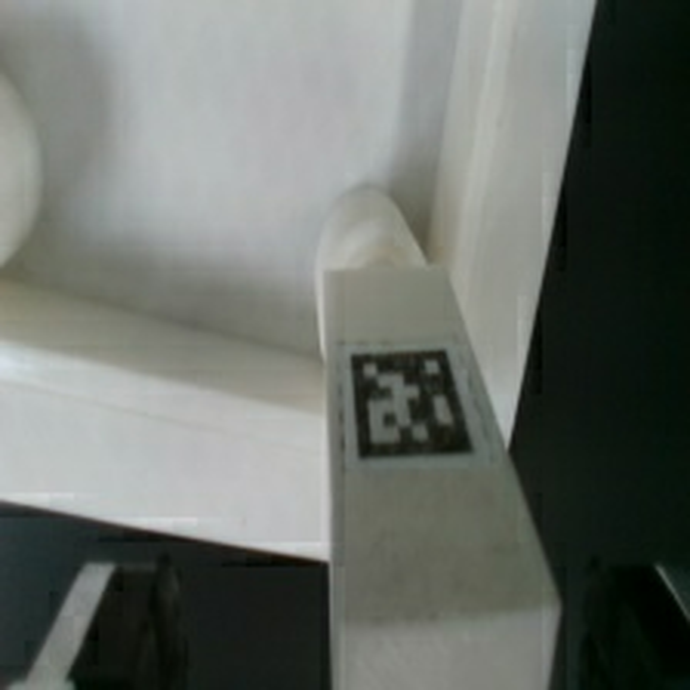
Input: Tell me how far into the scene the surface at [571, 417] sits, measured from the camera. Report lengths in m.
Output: I'd estimate 0.182 metres.
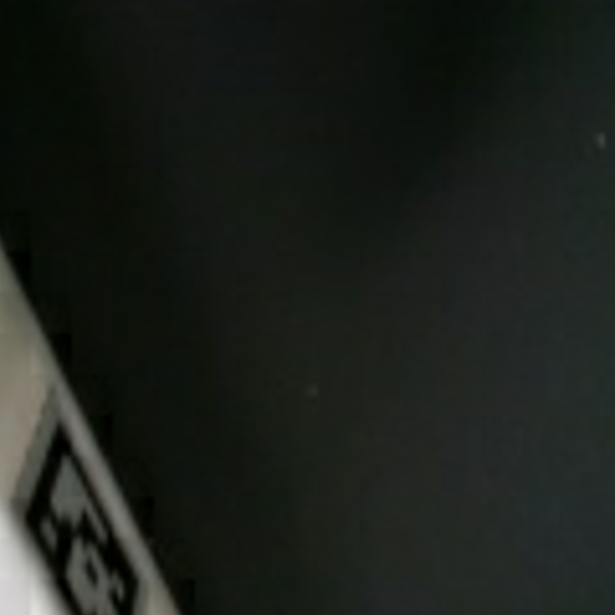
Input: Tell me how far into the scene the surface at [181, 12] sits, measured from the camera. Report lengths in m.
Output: I'd estimate 0.122 metres.
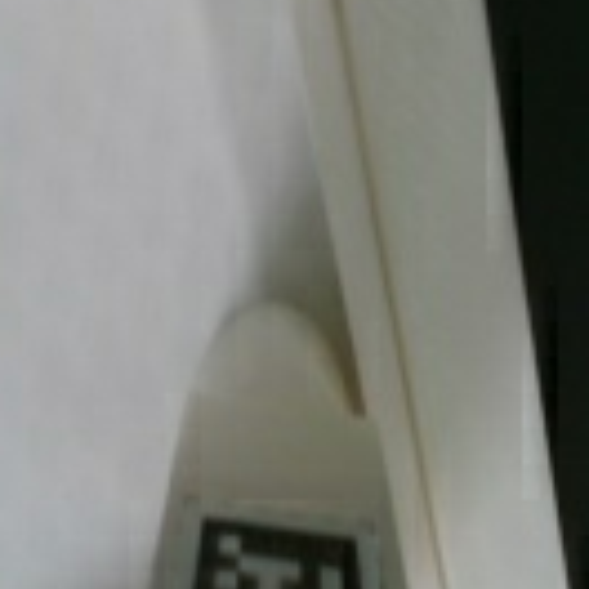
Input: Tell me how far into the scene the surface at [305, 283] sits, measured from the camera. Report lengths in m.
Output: I'd estimate 0.136 metres.
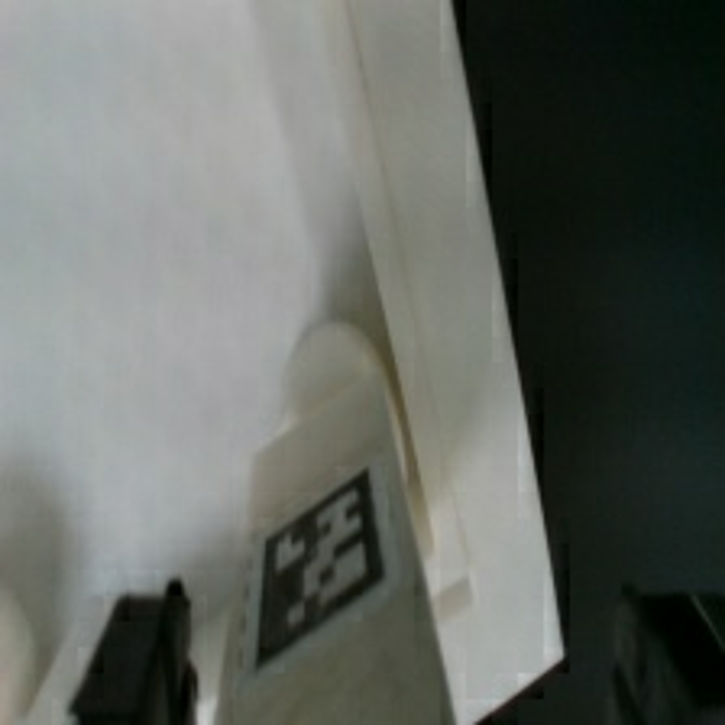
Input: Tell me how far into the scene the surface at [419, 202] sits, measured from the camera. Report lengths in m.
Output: I'd estimate 0.115 metres.
